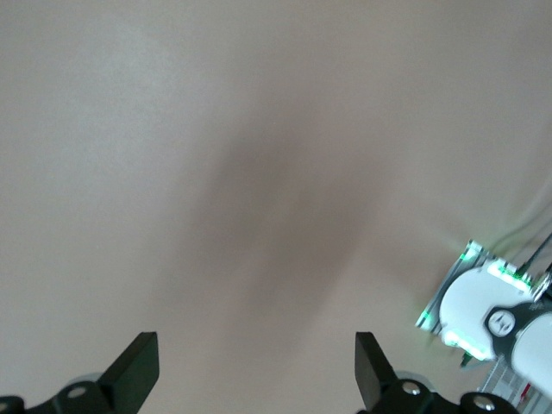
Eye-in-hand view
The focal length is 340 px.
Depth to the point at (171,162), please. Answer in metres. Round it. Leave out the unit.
0.44
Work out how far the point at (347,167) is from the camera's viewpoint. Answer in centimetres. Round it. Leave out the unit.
51
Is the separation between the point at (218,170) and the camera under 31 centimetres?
No
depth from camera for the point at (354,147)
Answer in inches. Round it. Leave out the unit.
20
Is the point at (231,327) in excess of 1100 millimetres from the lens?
No
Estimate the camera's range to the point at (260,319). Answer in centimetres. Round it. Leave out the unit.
53
